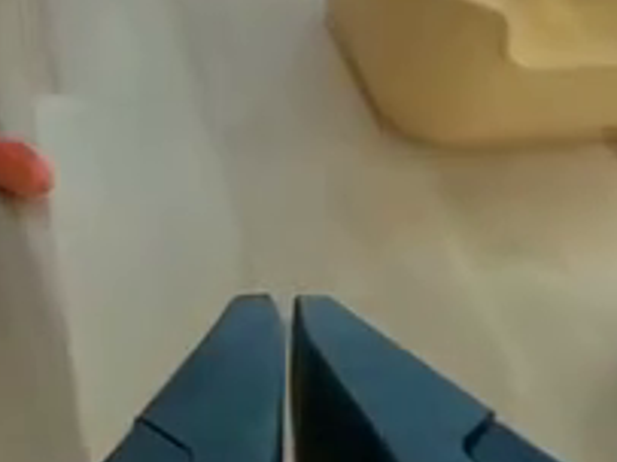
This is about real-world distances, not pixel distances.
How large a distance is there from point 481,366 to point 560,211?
84 mm

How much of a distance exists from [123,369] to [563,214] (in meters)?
0.176

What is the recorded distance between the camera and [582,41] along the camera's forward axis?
451mm

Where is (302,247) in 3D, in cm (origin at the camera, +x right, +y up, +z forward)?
(-0.3, -0.5, 34.1)

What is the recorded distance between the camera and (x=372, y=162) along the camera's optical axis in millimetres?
376

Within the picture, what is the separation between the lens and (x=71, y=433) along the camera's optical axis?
0.908 feet

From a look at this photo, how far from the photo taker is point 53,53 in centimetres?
38.8

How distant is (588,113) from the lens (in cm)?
38.5

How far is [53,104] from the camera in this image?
367 mm

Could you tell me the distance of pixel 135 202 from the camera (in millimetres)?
341

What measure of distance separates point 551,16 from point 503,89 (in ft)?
0.397

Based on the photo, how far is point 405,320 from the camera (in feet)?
1.073

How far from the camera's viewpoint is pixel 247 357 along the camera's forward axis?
8.7 cm

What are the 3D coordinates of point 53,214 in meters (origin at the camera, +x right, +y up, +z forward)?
(-0.088, 0.006, 0.330)

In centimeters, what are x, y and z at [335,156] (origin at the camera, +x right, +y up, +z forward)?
(0.9, 2.9, 37.6)
